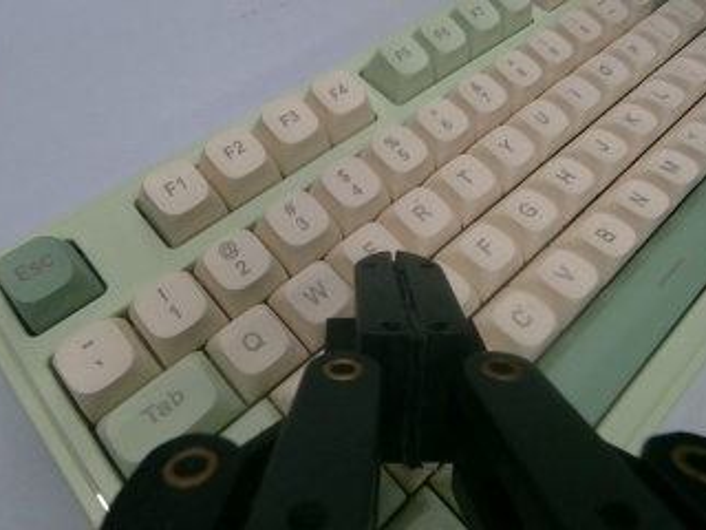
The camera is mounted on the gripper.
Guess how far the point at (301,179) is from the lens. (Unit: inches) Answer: Approximately 5.4 in
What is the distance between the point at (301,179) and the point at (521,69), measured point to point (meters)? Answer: Approximately 0.086 m
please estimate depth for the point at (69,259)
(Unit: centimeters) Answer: Approximately 11.2 cm
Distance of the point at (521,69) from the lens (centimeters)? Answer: Approximately 16.1 cm
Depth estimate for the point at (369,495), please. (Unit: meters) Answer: Approximately 0.049 m
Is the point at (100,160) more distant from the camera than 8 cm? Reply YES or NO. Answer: YES
